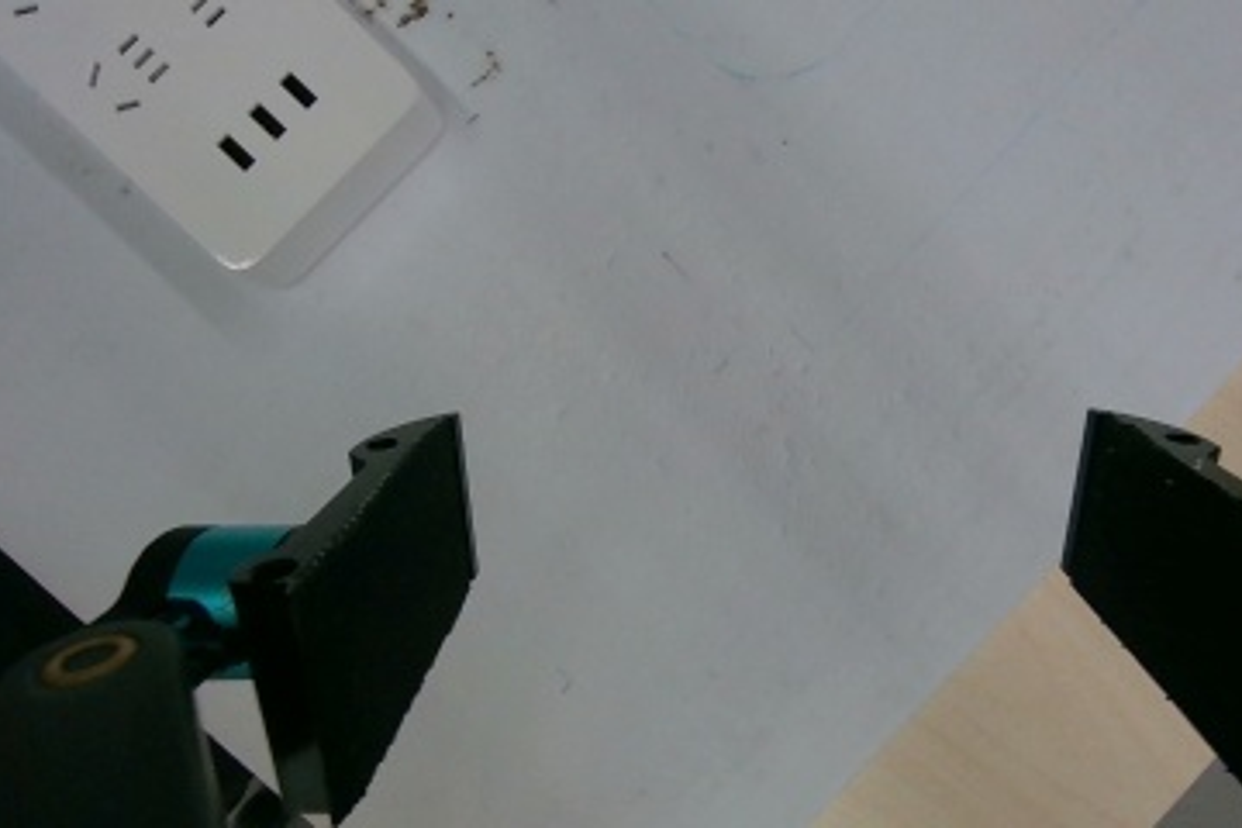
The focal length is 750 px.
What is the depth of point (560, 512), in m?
0.269
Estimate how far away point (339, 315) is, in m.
0.265
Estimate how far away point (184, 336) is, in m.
0.263
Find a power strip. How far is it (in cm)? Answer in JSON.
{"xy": [229, 119], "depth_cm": 23.6}
